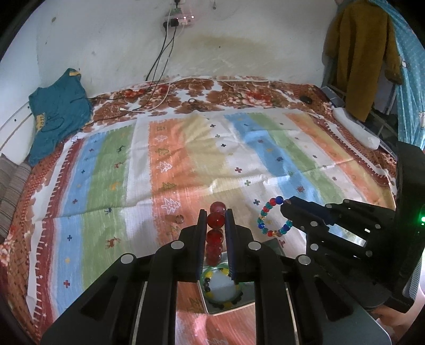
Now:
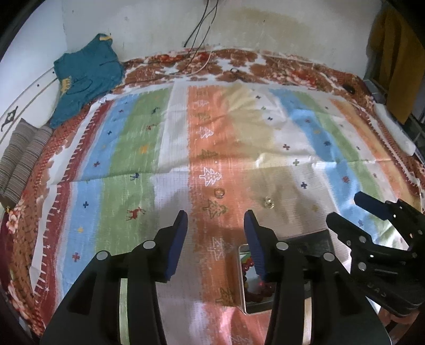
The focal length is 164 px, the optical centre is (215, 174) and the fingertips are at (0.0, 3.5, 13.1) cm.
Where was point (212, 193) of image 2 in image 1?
[173, 220]
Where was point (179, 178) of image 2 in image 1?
[145, 210]
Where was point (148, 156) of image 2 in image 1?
[117, 193]
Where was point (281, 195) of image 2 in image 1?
[235, 214]
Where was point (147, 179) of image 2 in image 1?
[119, 213]
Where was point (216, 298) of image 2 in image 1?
[187, 307]
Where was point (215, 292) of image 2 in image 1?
[186, 302]
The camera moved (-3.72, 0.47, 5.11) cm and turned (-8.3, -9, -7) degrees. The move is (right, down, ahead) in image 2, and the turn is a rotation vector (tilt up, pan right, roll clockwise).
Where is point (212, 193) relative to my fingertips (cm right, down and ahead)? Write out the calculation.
In image 1: (173, 220)
Lens distortion: too large to triangulate
Depth: about 29.3 cm
Right of the camera = (x - centre x) * depth / focal length = (212 - 215) * 29.3 / 164 = -0.5 cm
Down from the camera = (y - centre y) * depth / focal length = (193 - 174) * 29.3 / 164 = 3.4 cm
Offset = (right, down, depth) - fingertips = (-0.5, 3.4, 29.3) - (0.0, 3.5, 13.1) = (-0.5, -0.1, 16.2) cm
Between the fingers? no
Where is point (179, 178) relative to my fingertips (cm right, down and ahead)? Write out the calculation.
In image 1: (145, 210)
Lens distortion: small
Without the rotation = (145, 210) rotated by (8.3, 9, 7) degrees = (173, 178)
Shift in x = 173 - 179 = -6 px, too small to triangulate
Depth: about 29.9 cm
Right of the camera = (x - centre x) * depth / focal length = (179 - 215) * 29.9 / 164 = -6.6 cm
Down from the camera = (y - centre y) * depth / focal length = (178 - 174) * 29.9 / 164 = 0.7 cm
Offset = (right, down, depth) - fingertips = (-6.6, 0.7, 29.9) - (0.0, 3.5, 13.1) = (-6.6, -2.8, 16.8) cm
Between the fingers? no
